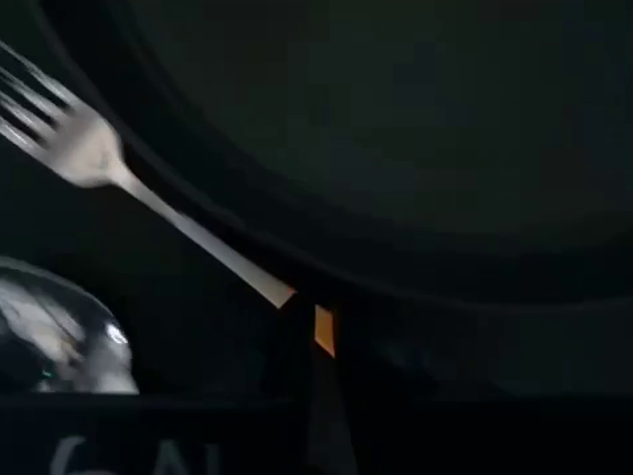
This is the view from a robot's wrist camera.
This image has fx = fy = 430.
Prompt: Depth of the point at (434, 56) from the viewer?
Response: 12.6 cm.

Prompt: Depth of the point at (607, 223) from the viewer?
Response: 13.7 cm.

Prompt: Depth of the point at (388, 195) from the viewer?
Response: 13.0 cm.

Prompt: Depth of the point at (89, 267) from the viewer?
Response: 11.5 cm.

Prompt: Depth of the point at (533, 330) from the viewer?
Response: 13.7 cm.

Prompt: Depth of the point at (546, 95) from the viewer?
Response: 13.2 cm.

Prompt: what depth is the point at (118, 107) at
Response: 11.1 cm.

Prompt: Find the real distance, not the image one, between the point at (533, 330) and the point at (546, 95).
Response: 7.2 cm.

